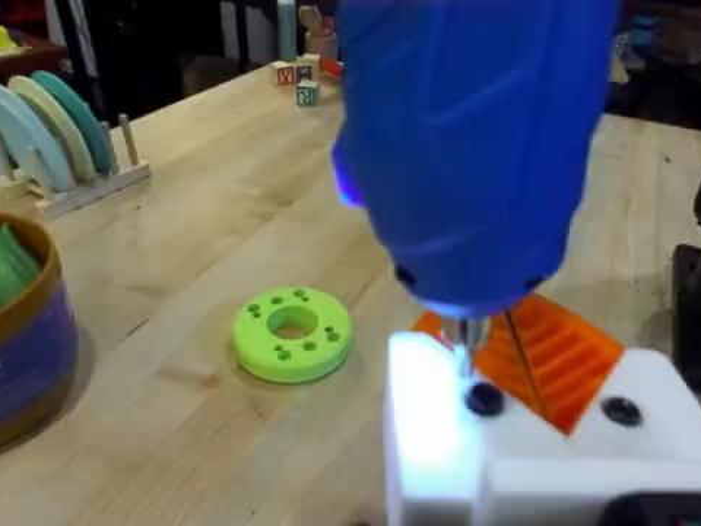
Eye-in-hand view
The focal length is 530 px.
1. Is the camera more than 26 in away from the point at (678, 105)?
Yes
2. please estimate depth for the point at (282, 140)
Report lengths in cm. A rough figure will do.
72 cm
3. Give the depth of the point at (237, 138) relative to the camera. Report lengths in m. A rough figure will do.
0.72 m
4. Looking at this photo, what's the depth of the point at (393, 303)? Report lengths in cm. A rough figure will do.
45 cm
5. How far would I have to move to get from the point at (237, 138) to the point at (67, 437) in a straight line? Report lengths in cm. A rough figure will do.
48 cm
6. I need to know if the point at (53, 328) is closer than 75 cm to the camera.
Yes
